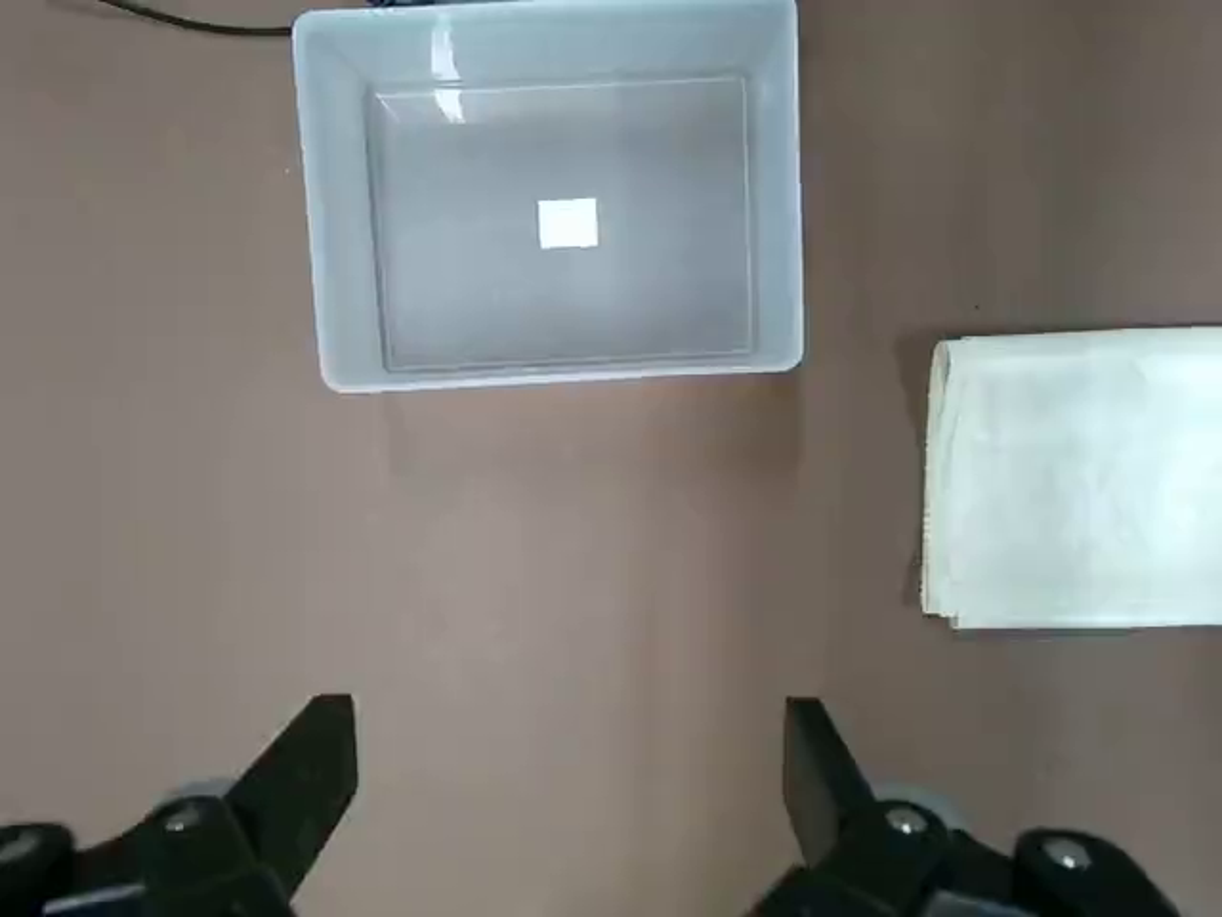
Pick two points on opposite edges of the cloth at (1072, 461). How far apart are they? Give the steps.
Physical size ≈ 23.8 cm
Endpoints: (1072, 335), (1072, 627)
Apparent size = 627 − 335 = 292 px
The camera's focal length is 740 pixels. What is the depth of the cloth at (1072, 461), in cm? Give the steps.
Depth = focal length × physical size ÷ apparent size = 740 × 23.8 ÷ 292 = 60.3 cm
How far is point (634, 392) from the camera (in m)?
0.60
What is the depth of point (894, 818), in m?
0.10
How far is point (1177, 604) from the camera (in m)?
0.60
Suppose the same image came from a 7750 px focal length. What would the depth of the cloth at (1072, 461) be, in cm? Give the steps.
Depth = focal length × physical size ÷ apparent size = 7750 × 23.8 ÷ 292 = 631.7 cm
